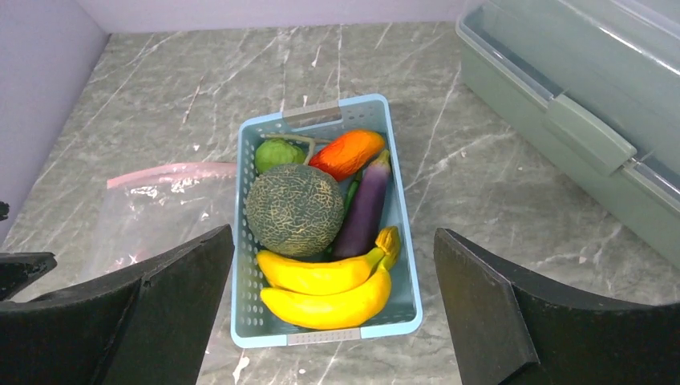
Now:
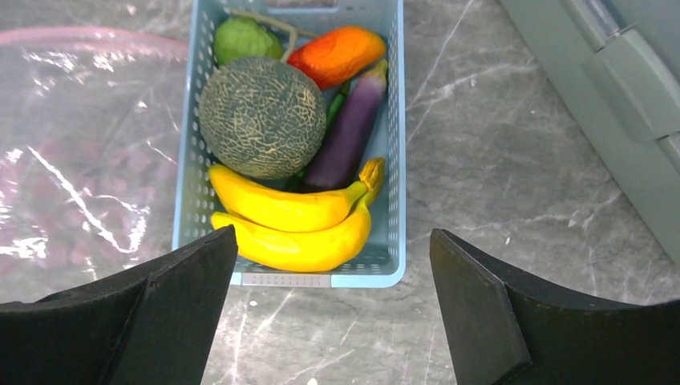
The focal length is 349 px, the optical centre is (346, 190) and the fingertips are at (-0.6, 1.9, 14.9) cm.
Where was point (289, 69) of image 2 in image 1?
[309, 168]
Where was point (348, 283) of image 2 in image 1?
[375, 333]
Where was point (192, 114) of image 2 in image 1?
[242, 214]
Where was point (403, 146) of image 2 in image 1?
[405, 213]
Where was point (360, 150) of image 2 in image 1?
[375, 222]
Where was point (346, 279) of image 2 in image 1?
[373, 329]
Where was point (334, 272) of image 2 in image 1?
[363, 325]
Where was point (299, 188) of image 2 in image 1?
[329, 260]
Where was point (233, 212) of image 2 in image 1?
[277, 286]
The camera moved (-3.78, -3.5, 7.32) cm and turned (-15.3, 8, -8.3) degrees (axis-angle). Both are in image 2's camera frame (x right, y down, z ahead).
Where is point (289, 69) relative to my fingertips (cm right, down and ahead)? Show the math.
Same point in image 1: (309, 168)
Lens distortion: small
With the camera's turn undone = (309, 168) rotated by (15.3, -8, 8.3) degrees = (266, 59)
Shift in x = 266 - 289 = -23 px
Pixels from centre = 266 - 346 = -80 px
Depth = (focal length · move right - pixels from centre · move ahead) / shift = (349 · (-3.78) - (-80) · 7.32) / (-23) = (-1319.22 - (-585.6)) / (-23) = -733.62 / (-23) = 31.9 cm
Right of the camera = (x - centre x) · depth / focal length = (289 - 346) · 31.9 / 349 = -5.2 cm
Down from the camera = (y - centre y) · depth / focal length = (69 - 190) · 31.9 / 349 = -11.1 cm
Offset = (right, down, depth) - fingertips = (-5.2, -11.1, 31.9) - (-0.6, 1.9, 14.9) = (-4.6, -13.0, 17.0) cm
Would the fingertips close on that exact spot? no
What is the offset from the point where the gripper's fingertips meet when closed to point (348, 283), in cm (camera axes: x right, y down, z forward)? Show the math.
Same point in image 1: (375, 333)
Lens distortion: small
With the camera's turn undone = (375, 333) rotated by (15.3, -8, 8.3) degrees = (313, 232)
Shift in y = 232 - 283 = -51 px
Pixels from centre = 232 - 190 = 42 px
Depth = (focal length · move down - pixels from centre · move ahead) / shift = (349 · (-3.5) - 42 · 7.32) / (-51) = (-1221.5 - 307.44) / (-51) = -1528.94 / (-51) = 30.0 cm
Right of the camera = (x - centre x) · depth / focal length = (348 - 346) · 30.0 / 349 = 0.2 cm
Down from the camera = (y - centre y) · depth / focal length = (283 - 190) · 30.0 / 349 = 8.0 cm
Offset = (right, down, depth) - fingertips = (0.2, 8.0, 30.0) - (-0.6, 1.9, 14.9) = (0.8, 6.1, 15.1) cm
Would the fingertips close on that exact spot? no
